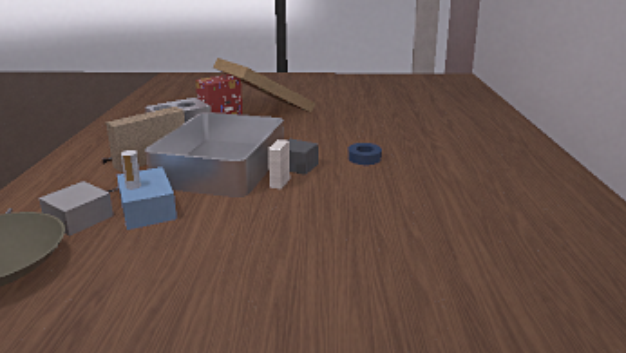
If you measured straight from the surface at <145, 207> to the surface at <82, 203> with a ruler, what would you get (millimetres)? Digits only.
82
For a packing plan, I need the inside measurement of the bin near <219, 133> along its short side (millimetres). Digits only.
160
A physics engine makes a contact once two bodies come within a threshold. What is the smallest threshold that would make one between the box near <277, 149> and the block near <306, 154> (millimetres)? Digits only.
25
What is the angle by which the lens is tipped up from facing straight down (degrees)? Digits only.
64
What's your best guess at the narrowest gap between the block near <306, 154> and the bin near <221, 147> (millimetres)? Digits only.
13
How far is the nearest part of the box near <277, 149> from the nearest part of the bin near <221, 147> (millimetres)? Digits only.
24
